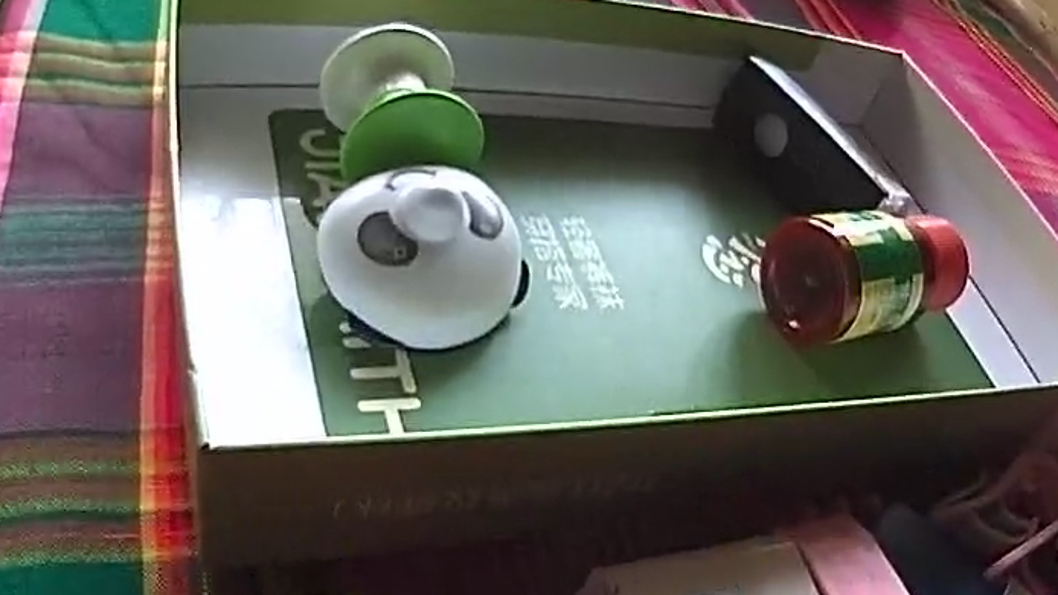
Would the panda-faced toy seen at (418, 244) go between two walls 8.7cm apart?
Yes.
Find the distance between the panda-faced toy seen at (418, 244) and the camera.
187mm.
